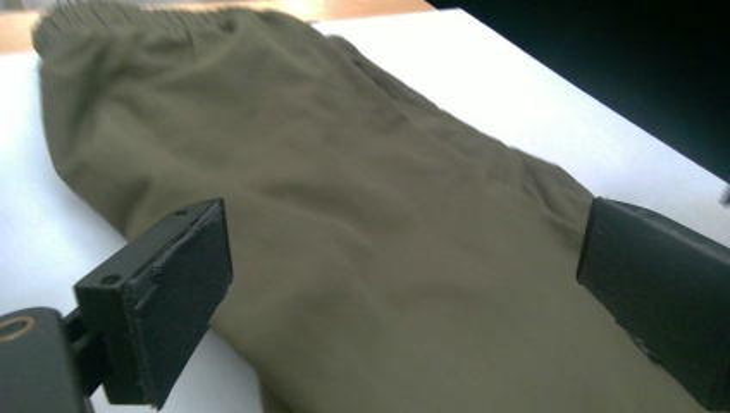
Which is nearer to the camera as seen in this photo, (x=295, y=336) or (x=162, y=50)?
(x=295, y=336)

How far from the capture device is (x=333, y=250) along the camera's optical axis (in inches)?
8.93

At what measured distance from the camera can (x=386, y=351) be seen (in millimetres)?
195

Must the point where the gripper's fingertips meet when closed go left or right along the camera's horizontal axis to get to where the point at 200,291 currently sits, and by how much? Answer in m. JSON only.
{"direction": "left", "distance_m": 0.045}

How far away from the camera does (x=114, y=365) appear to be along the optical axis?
6.0cm

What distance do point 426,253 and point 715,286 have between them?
0.185m

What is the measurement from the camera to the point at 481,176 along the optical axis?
1.028ft

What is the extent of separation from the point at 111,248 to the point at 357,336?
136mm

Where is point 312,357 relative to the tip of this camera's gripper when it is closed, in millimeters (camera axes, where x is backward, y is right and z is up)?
(-72, -36, -72)

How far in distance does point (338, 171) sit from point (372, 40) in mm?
227

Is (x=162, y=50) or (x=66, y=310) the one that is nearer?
(x=66, y=310)

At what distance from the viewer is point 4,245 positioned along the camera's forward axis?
0.180 m

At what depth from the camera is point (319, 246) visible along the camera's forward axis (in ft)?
0.739

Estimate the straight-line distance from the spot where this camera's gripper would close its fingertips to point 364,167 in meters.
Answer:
0.174

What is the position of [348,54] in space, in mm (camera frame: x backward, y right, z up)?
(-375, -16, 153)

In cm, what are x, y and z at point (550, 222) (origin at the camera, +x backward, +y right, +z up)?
(-29.6, 14.7, -1.3)

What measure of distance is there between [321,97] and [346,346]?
8.20 inches

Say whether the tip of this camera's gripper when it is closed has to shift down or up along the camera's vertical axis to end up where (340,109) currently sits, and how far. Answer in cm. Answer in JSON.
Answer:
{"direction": "up", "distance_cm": 8.4}

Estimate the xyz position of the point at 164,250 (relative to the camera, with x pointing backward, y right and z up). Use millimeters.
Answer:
(-69, -37, -8)

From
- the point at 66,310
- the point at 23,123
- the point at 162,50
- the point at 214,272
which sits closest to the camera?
the point at 214,272

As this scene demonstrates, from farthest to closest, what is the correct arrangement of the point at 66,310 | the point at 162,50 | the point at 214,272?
the point at 162,50 > the point at 66,310 > the point at 214,272

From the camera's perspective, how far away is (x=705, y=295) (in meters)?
0.064

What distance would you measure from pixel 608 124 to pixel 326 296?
1.329 ft

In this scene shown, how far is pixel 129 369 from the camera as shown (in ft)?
0.200

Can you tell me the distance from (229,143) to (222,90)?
57mm

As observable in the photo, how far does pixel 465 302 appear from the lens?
0.749ft

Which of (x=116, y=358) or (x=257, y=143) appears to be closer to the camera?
(x=116, y=358)
